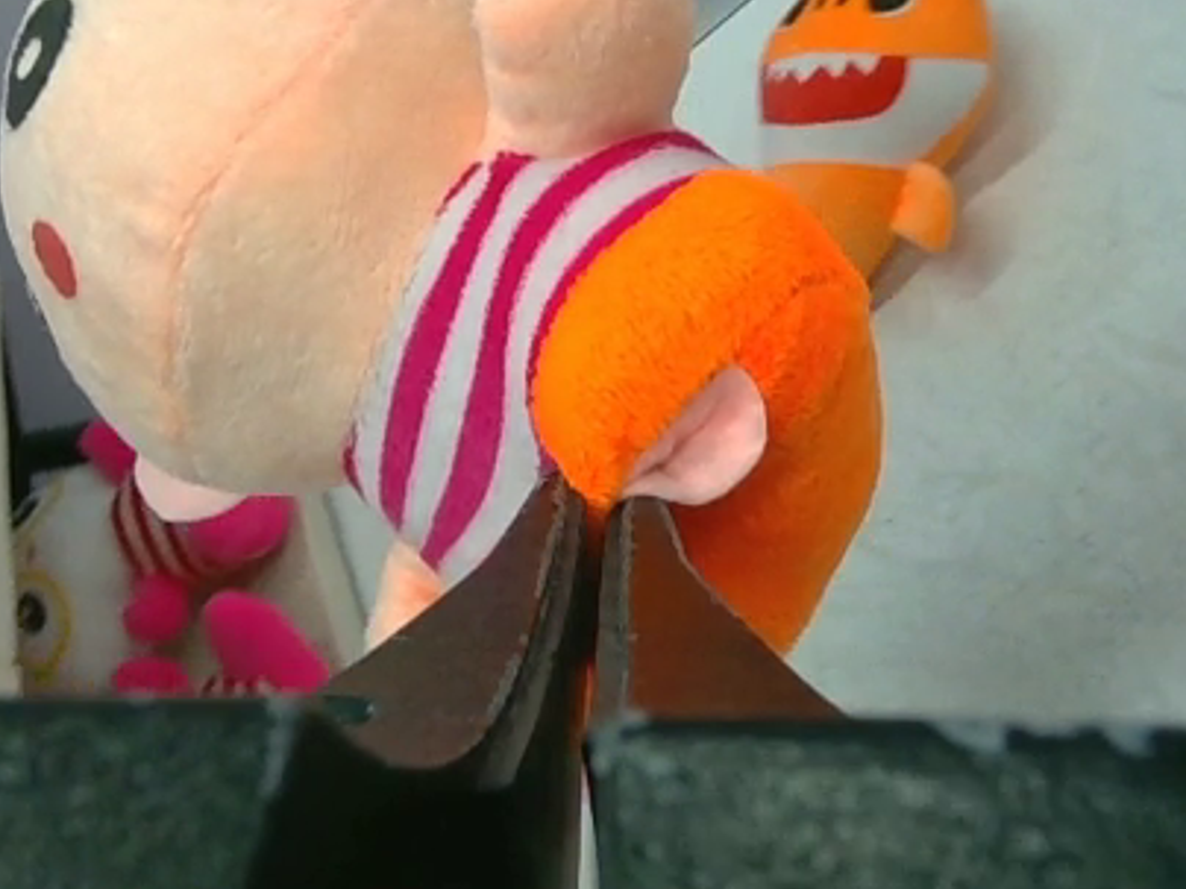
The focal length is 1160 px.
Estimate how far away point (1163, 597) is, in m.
0.425
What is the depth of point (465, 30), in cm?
16.8
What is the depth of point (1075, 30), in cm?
55.9
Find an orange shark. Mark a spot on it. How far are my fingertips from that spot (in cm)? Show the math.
Where the fingertips would meet: at (612, 492), depth ≈ 14.9 cm
Orange shark: at (876, 60), depth ≈ 49.6 cm
Ahead = object depth − fingertip depth = 49.6 − 14.9 = 34.7 cm
Right of the fingertips ≈ 10.2 cm
Down from the fingertips ≈ -14.6 cm
Distance = √(ahead² + right² + down²) = √(34.7² + 10.2² + (-14.6)²) = 39.0 cm
